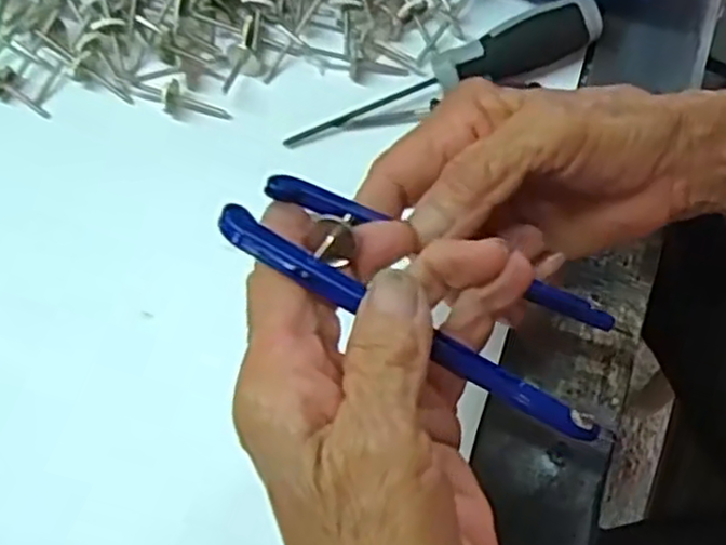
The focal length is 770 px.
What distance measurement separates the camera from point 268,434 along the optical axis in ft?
0.592

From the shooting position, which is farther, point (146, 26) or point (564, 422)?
point (146, 26)

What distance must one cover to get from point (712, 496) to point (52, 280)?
0.368m

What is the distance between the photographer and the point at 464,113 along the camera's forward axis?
0.869ft

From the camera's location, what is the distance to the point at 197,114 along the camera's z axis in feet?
1.249

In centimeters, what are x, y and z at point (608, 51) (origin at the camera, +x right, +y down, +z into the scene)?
(11.5, -10.2, 35.8)

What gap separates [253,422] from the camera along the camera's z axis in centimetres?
18.4

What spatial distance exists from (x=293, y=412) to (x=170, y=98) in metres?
0.234

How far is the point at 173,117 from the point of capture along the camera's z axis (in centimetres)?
38.1

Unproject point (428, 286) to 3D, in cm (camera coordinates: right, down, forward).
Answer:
(2.0, 0.4, 22.8)

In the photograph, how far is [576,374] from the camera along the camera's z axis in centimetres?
30.5

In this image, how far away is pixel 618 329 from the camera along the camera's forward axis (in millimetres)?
309

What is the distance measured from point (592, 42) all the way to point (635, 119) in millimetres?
122

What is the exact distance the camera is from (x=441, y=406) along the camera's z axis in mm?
213

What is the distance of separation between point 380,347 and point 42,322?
24.2cm

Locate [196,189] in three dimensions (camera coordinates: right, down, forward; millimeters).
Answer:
(-74, -36, 385)

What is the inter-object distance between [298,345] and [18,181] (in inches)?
9.67

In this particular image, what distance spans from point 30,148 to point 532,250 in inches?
9.78

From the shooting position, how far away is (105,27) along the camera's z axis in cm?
39.0

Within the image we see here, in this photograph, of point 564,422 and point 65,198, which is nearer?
point 564,422
